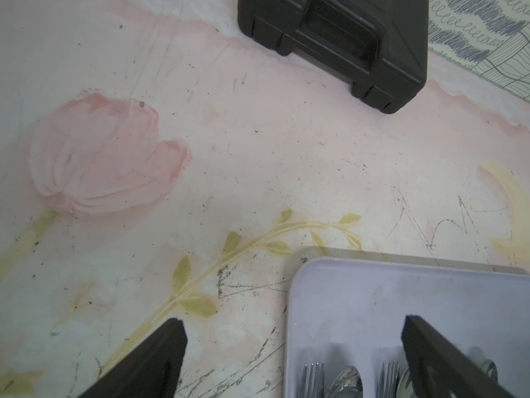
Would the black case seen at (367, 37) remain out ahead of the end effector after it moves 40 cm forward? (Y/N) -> N
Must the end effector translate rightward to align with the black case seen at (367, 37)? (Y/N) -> Y
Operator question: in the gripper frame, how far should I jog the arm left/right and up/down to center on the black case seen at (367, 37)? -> 8.8 cm to the right, 12.7 cm up
